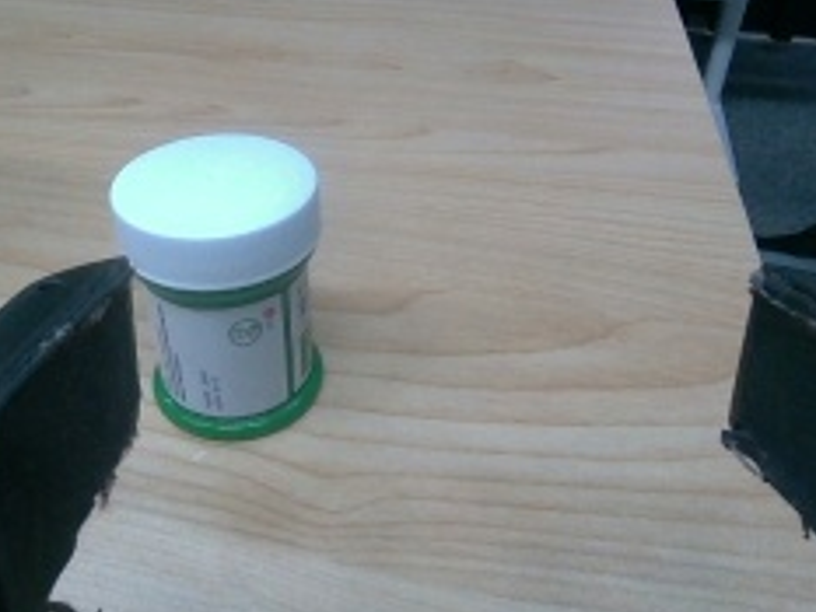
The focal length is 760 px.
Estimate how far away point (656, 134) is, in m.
0.277
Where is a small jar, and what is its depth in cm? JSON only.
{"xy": [215, 197], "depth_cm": 14.2}
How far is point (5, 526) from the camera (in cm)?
6.6
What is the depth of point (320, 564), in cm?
13.9
